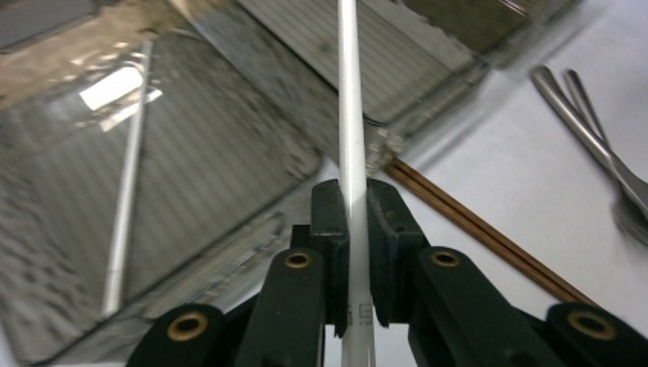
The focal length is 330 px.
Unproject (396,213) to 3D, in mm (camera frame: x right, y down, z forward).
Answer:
(19, 8, 87)

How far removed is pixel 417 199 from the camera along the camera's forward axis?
24.8cm

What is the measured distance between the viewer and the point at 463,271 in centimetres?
6.6

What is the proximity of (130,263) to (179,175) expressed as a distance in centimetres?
6.9

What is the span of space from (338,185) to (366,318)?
51 mm

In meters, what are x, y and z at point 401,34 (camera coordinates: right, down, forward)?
(0.076, -0.146, 0.324)

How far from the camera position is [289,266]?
7.0cm

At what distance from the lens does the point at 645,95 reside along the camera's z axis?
30.2cm

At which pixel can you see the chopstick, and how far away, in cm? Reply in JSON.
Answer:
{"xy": [486, 233], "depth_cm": 23.5}

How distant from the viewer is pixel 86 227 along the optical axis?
0.746 feet

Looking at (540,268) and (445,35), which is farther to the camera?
(445,35)

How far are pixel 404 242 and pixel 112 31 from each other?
0.343 metres

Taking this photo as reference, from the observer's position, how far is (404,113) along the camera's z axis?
187mm

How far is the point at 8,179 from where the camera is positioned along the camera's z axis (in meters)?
0.228

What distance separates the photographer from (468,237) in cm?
23.6

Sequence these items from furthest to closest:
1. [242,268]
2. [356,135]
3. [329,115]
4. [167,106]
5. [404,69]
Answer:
[404,69], [167,106], [329,115], [242,268], [356,135]

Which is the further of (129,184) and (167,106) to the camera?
(167,106)

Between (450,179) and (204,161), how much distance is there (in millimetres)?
190
